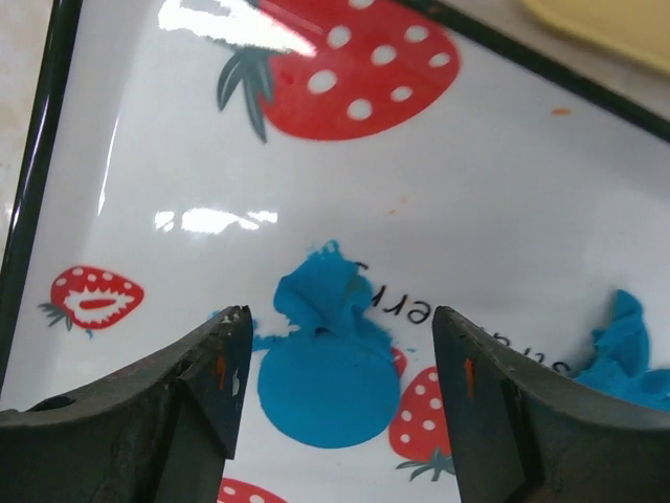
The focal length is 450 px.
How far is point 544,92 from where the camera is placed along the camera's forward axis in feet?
0.515

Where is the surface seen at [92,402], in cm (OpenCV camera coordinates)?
(-3.9, 2.5, 7.4)

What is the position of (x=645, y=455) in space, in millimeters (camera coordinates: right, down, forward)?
(32, 21, 45)

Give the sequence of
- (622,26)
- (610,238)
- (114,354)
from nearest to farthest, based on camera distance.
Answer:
(622,26) → (610,238) → (114,354)

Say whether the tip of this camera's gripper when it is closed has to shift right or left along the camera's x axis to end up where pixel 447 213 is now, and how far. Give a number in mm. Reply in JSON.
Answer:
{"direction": "right", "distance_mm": 42}

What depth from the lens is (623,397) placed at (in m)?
0.189

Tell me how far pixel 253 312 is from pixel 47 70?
12.0cm

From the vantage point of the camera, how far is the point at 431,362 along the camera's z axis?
19.6 centimetres

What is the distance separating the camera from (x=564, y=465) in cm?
5.9

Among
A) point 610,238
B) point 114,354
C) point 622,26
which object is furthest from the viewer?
point 114,354

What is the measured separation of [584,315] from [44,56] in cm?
23.3

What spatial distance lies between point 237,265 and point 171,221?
31 millimetres

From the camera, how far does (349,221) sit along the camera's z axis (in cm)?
17.8

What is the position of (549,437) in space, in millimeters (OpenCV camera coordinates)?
(31, 27, 63)

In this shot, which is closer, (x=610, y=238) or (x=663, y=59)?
(x=663, y=59)

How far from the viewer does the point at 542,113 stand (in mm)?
159

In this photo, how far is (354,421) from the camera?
20.6 cm

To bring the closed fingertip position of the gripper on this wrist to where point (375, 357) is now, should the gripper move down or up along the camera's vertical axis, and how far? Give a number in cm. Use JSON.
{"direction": "down", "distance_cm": 2.5}

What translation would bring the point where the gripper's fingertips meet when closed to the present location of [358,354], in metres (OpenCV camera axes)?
(0.009, 0.023, 0.047)

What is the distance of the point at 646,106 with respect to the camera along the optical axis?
0.515ft

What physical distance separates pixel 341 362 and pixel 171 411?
117mm

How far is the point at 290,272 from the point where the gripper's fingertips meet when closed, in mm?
45

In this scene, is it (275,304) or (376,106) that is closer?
(376,106)

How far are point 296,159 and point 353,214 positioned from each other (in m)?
0.030

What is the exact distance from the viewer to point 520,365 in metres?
0.093

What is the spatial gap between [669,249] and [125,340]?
23.1cm

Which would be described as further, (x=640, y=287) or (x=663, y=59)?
(x=640, y=287)
